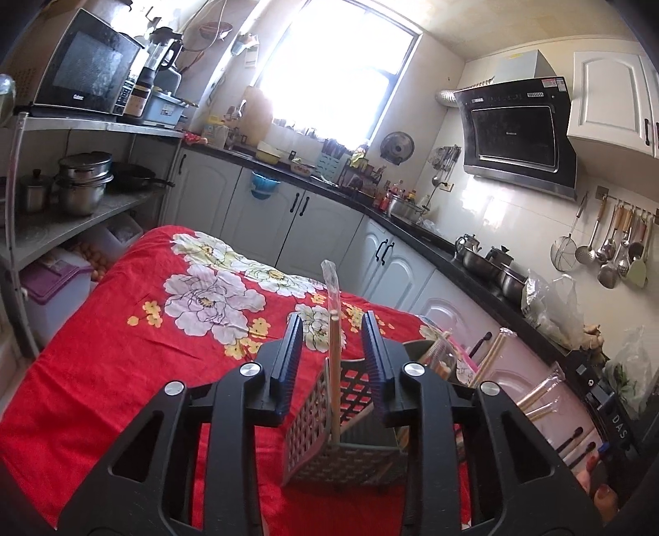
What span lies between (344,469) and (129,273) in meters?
0.388

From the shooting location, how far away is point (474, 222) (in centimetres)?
141.0

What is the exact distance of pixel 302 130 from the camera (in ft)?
6.089

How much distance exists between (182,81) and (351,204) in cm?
148.7

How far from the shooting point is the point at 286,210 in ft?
4.960

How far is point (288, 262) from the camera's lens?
65.69 inches

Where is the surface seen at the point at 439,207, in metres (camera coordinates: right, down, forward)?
(0.840, -0.423, 1.781)

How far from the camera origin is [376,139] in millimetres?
1959

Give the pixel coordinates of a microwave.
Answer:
[90,70]

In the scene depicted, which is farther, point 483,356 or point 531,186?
point 531,186

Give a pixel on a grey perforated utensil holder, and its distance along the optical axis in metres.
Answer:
(330, 450), 0.136 metres

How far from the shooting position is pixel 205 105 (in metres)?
1.449

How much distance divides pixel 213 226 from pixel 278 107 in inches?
44.42

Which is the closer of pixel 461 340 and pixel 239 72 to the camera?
pixel 461 340

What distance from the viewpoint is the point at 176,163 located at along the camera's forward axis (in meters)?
1.239

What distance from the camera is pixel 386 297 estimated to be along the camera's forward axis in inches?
45.23

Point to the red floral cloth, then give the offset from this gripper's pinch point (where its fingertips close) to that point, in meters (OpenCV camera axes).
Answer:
(123, 329), offset (-0.250, 0.045, 0.095)

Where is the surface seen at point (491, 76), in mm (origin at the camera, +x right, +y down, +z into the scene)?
(1387, -1588, 1377)

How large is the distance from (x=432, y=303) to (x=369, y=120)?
1.777 meters

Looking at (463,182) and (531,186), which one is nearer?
(531,186)
